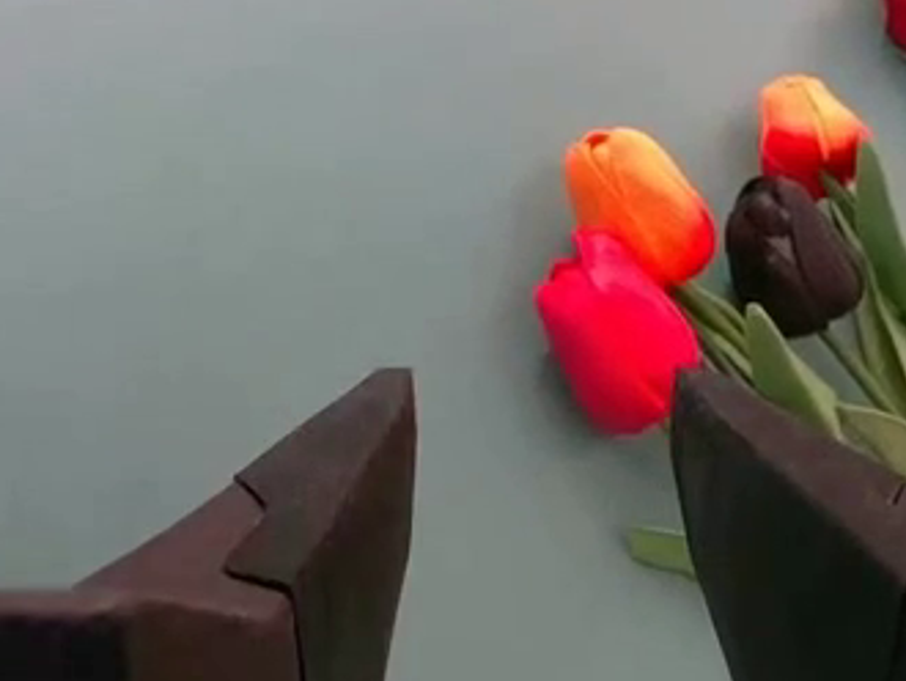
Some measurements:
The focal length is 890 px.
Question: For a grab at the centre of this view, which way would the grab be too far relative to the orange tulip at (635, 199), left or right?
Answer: left

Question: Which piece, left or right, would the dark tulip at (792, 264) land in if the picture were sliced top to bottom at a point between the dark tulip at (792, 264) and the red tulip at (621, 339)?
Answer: right

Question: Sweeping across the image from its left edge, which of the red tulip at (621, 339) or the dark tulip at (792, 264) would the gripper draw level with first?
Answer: the red tulip

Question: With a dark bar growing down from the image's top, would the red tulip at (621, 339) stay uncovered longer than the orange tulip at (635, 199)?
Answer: yes

